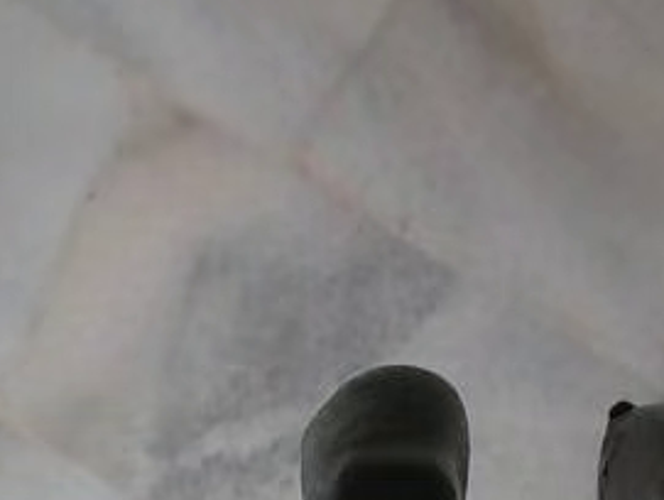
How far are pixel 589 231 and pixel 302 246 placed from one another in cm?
19.0

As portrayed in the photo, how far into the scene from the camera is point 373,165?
66.0 centimetres

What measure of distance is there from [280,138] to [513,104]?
15.8cm

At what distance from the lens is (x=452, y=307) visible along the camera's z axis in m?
0.637

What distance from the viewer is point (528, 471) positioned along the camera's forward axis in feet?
2.010

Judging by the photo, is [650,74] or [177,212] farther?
[177,212]

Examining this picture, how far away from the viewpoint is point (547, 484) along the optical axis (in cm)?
60.8

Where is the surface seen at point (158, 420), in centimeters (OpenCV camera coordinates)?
(-11.8, 11.8, 68.5)

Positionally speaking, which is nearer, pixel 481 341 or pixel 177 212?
pixel 481 341

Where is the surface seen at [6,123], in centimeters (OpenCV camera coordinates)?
(-23.0, -8.8, 73.8)

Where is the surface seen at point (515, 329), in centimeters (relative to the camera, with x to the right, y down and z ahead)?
(11.9, 5.2, 62.4)

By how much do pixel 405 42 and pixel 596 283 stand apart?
0.203 metres

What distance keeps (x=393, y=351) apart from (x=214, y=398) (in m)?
0.128

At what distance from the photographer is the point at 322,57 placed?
2.221 ft

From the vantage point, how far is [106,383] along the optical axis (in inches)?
27.46

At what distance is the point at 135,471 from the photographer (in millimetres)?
685

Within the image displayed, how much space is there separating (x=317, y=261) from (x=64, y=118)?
8.31 inches

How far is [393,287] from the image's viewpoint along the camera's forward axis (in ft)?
2.128

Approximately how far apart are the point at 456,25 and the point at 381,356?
0.224m

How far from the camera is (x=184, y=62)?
70.3 centimetres
